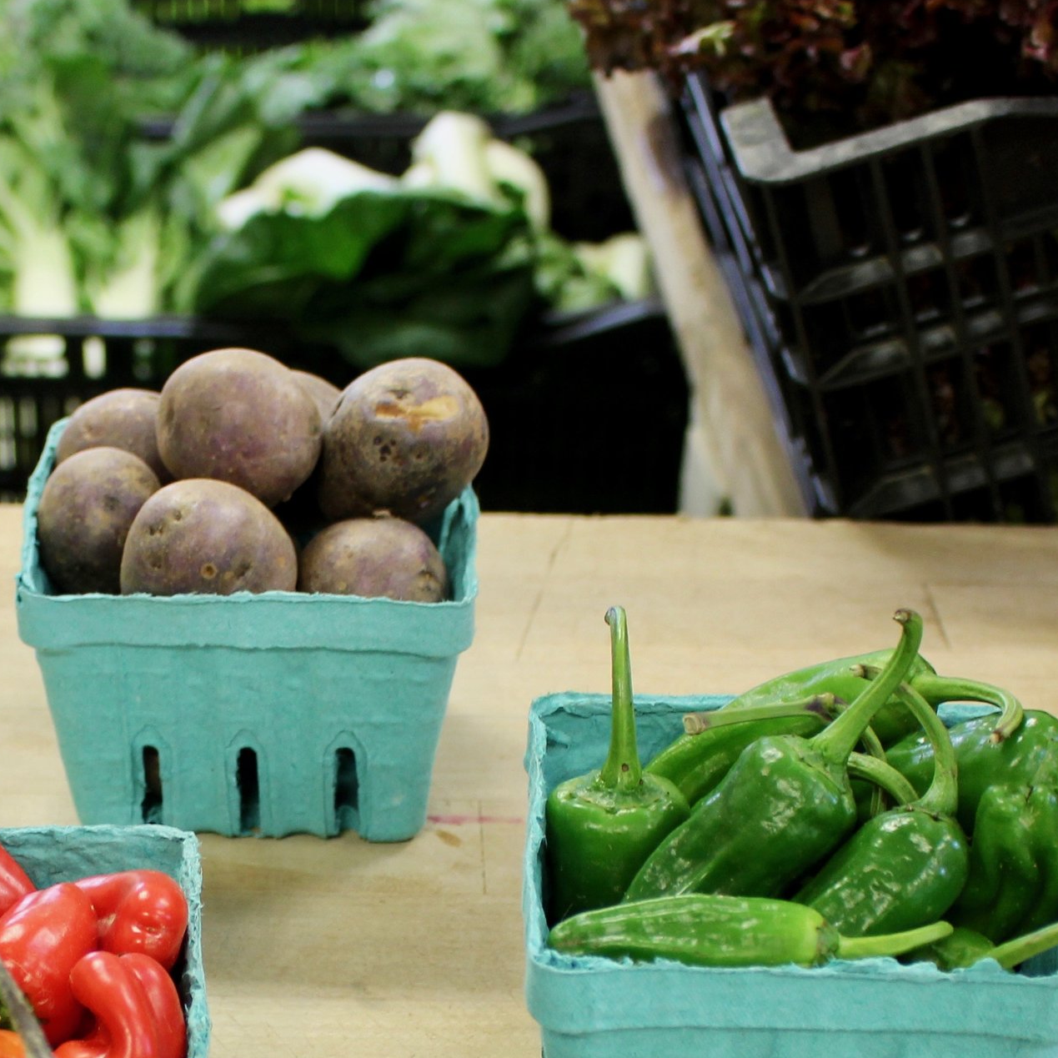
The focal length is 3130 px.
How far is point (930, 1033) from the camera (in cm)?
61.4
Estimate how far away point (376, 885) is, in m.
0.77
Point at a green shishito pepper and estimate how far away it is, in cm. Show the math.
Pixel: (726, 932)
Opposite edges: (555, 928), (943, 936)
Apparent size = sqrt((943 - 555)^2 + (936 - 928)^2) = 388 px
Actual size ≈ 7.6 cm
Depth = focal length * actual size / apparent size = 3130 * 7.6 / 388 = 61.3 cm
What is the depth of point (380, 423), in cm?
74.2
